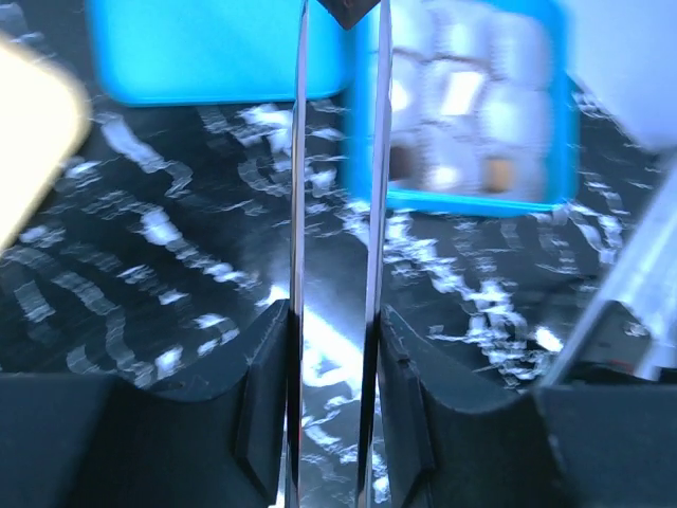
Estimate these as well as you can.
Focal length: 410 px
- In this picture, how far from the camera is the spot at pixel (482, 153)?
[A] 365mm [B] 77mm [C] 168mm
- A
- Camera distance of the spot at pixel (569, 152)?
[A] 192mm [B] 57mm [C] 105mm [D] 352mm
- D
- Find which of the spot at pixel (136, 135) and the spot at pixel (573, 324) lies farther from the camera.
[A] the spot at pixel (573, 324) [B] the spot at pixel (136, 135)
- A
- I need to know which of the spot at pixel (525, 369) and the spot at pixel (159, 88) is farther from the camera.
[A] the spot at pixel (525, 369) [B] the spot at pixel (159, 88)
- A
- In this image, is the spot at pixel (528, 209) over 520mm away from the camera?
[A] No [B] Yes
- A
